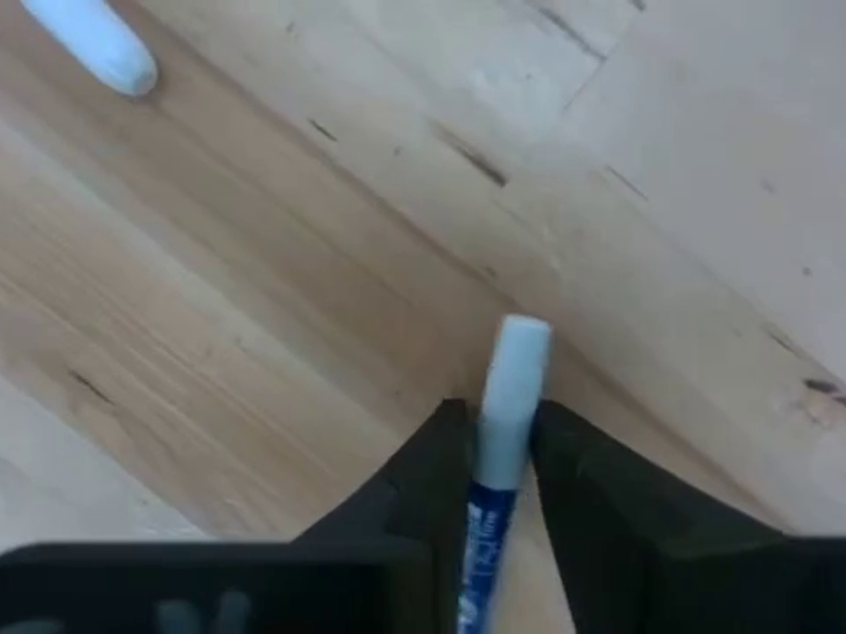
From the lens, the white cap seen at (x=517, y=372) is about 9 centimeters away.
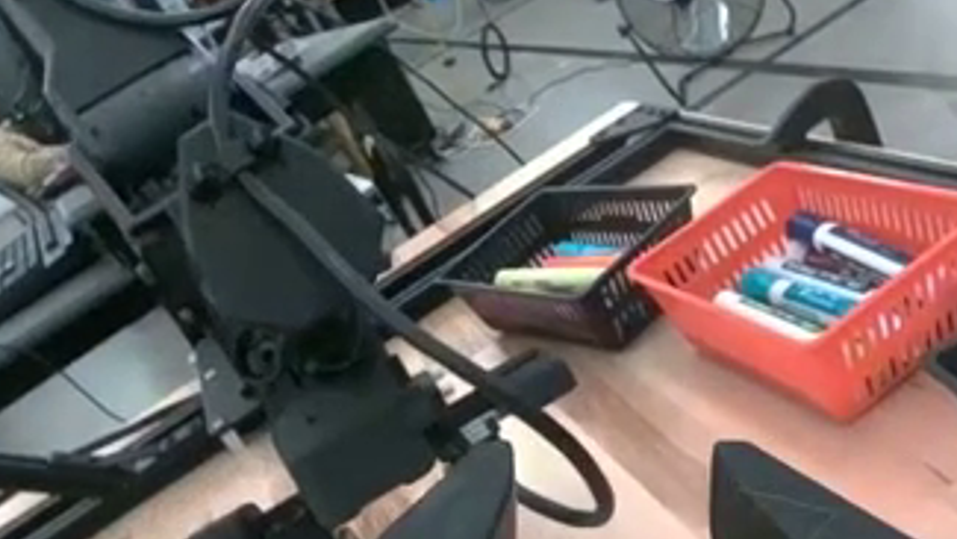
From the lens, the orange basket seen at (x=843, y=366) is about 40 centimeters away.
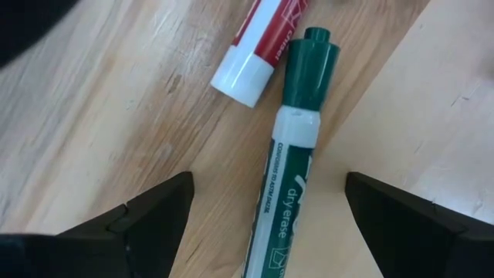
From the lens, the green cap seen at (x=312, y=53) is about 8 centimeters away.
